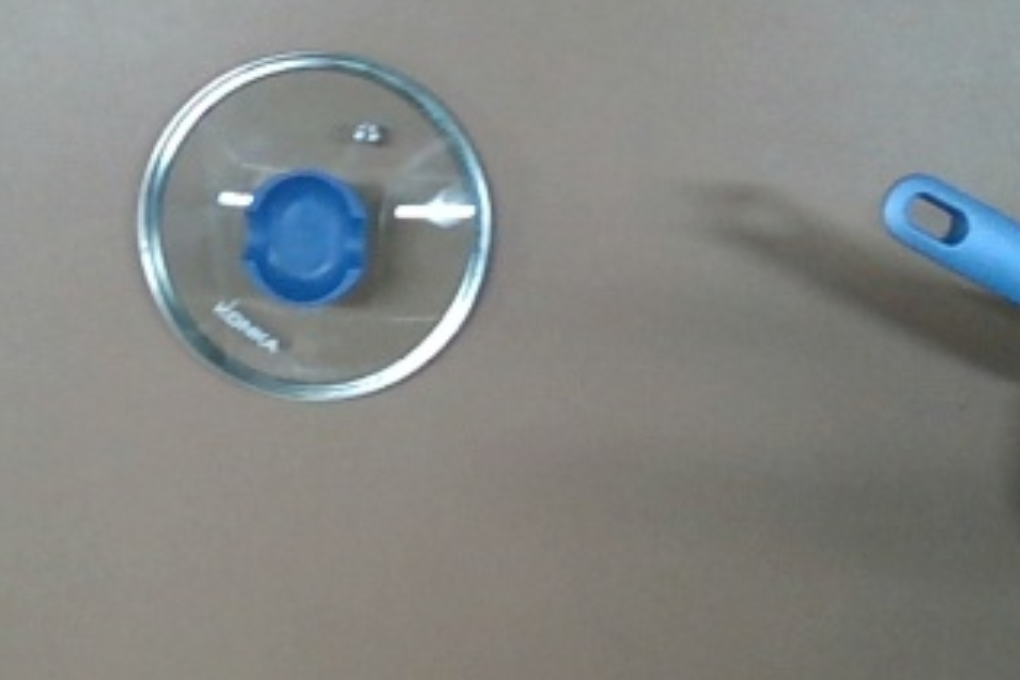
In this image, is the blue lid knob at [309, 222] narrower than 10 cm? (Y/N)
Y
